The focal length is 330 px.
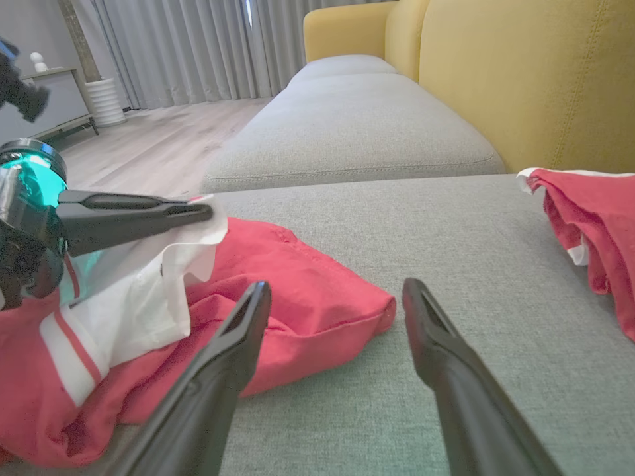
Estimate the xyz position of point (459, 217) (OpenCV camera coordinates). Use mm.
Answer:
(125, -18, 283)

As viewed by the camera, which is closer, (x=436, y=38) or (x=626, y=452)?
(x=626, y=452)

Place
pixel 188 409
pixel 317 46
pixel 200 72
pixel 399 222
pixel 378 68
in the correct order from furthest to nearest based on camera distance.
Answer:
pixel 200 72 > pixel 317 46 > pixel 378 68 > pixel 399 222 > pixel 188 409

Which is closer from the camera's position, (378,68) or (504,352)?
(504,352)

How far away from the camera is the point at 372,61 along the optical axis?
1871 millimetres

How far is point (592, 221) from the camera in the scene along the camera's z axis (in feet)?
0.600

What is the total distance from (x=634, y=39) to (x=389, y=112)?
419 millimetres

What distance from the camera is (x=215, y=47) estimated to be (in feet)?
10.988

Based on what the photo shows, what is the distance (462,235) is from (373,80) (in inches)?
41.85

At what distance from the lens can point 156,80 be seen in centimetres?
354.0

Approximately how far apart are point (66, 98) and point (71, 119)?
142 millimetres

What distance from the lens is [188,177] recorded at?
1618 millimetres

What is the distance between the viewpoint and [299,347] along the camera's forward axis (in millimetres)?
142

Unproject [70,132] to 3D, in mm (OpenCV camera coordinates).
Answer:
(-2085, -889, 2858)

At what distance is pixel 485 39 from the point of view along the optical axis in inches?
27.39

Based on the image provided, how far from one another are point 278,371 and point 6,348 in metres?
0.130

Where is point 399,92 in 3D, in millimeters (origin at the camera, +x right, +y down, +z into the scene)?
(234, -411, 943)

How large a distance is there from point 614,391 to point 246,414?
17.5 centimetres

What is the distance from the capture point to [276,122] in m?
0.746

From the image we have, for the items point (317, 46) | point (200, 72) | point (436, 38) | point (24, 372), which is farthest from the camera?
point (200, 72)

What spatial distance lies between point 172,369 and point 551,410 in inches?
7.19

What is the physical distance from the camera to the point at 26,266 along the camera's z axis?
160 mm

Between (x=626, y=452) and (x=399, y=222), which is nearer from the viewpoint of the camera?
(x=626, y=452)
